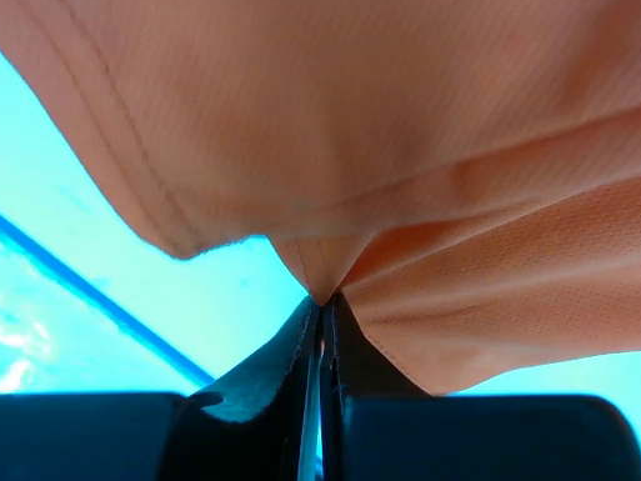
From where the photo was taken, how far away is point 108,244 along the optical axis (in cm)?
17.9

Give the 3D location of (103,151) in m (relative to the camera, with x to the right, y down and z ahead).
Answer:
(-0.055, -0.022, 0.126)

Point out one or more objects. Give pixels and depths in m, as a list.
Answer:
- orange cloth (440,123): 0.102 m

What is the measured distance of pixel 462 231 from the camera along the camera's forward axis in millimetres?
123

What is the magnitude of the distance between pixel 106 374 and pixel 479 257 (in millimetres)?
225

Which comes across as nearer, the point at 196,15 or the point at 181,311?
the point at 196,15

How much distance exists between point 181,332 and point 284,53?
16.0 cm

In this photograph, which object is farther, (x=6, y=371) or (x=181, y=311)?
(x=6, y=371)

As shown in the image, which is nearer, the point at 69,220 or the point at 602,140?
the point at 602,140

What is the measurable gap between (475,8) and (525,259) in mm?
67

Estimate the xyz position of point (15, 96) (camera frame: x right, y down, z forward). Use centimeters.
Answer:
(-8.0, -3.8, 13.1)

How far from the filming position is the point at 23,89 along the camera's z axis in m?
0.129

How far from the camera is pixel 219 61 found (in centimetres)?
10.3

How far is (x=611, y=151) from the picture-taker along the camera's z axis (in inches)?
3.79

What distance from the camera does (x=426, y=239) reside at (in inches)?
5.06

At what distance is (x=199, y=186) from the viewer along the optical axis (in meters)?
0.129

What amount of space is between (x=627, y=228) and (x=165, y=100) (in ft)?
0.365

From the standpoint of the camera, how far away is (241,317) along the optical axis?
20.6cm
